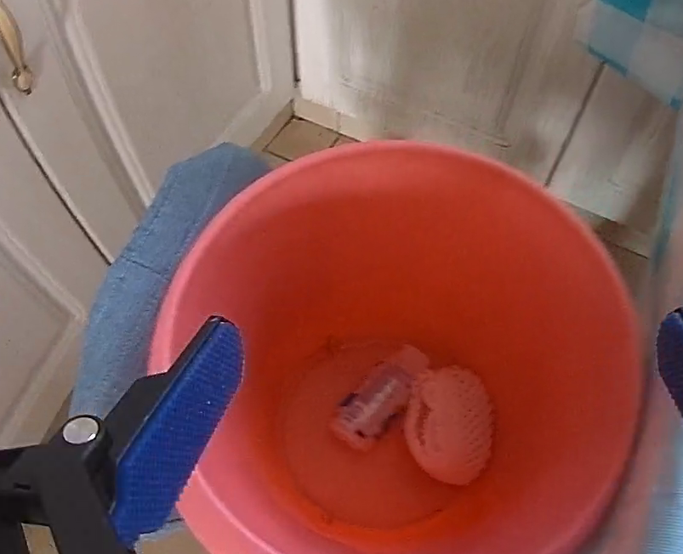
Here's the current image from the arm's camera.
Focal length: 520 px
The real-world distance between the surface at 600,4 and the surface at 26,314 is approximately 67.5cm.
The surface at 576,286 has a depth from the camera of 22.3cm.
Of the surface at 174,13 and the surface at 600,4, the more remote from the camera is the surface at 174,13.
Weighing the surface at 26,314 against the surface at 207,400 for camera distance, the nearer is the surface at 207,400.
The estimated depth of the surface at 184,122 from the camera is 60.1cm.
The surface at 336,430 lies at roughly 36.3cm from the camera.
